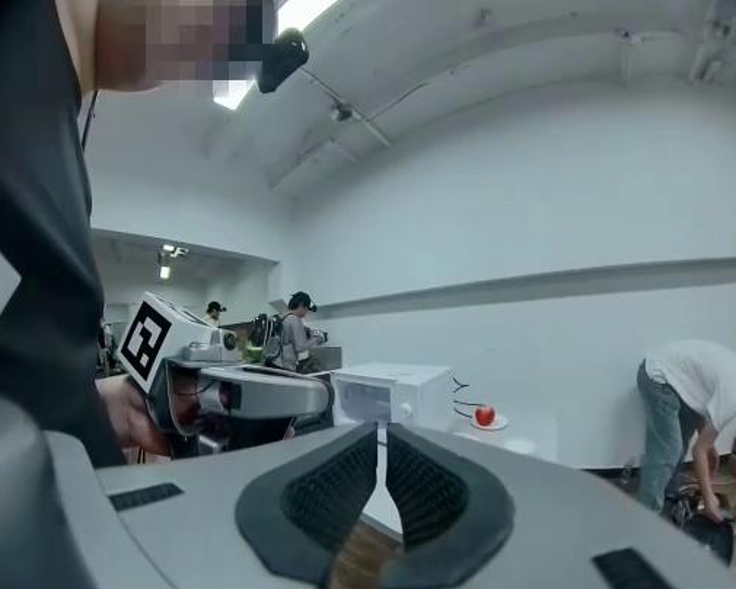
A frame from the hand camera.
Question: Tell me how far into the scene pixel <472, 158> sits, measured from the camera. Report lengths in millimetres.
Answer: I'd estimate 1527 mm.

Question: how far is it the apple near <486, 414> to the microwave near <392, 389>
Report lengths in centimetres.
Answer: ~42.0 cm

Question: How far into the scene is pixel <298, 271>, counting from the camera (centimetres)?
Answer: About 288.6 cm.

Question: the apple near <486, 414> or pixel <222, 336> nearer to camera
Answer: It looks like pixel <222, 336> is nearer.

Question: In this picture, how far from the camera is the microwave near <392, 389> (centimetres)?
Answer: Looks like 66.6 cm.

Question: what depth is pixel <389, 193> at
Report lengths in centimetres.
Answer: Estimated at 202.5 cm.

